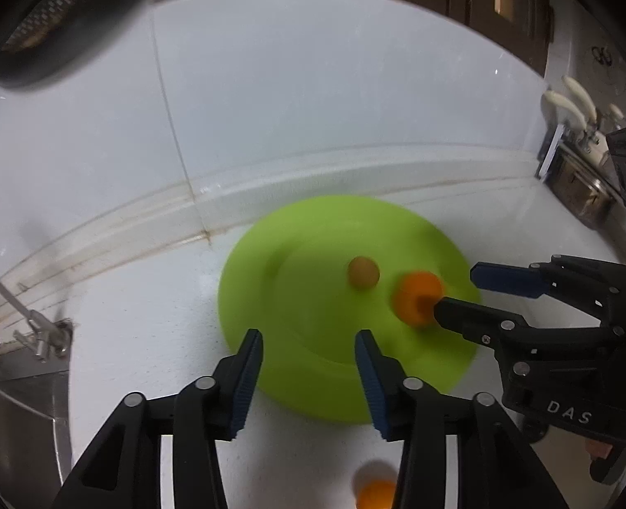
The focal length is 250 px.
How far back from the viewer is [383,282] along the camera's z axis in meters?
0.212

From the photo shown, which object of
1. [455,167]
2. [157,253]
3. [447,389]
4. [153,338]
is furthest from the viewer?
[455,167]

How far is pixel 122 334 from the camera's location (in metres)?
0.176

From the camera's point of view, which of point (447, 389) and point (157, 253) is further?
point (157, 253)

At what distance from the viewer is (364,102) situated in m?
0.230

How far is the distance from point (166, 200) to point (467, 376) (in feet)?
1.048

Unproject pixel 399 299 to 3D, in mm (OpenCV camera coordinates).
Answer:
(66, 34, 184)

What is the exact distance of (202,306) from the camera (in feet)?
0.657

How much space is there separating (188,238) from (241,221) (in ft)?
0.203

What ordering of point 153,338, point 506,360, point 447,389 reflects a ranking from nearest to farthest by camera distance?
point 506,360
point 447,389
point 153,338

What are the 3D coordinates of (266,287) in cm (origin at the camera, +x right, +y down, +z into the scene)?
(-3.7, 2.7, 20.1)

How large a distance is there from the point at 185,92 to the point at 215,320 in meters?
0.198

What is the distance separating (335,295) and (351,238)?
67mm

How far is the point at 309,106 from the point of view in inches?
8.55

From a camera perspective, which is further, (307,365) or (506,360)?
(307,365)

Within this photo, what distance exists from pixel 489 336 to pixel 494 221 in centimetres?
27.5

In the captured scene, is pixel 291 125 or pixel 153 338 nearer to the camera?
pixel 153 338

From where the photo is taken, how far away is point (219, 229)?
0.863 ft

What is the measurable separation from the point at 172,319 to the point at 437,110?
0.378 m

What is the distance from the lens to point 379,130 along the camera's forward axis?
0.262m

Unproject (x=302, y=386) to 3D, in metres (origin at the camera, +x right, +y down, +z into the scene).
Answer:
(-0.007, 0.083, 0.144)

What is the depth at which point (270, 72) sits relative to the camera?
7.08 inches

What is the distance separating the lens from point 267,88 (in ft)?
0.626
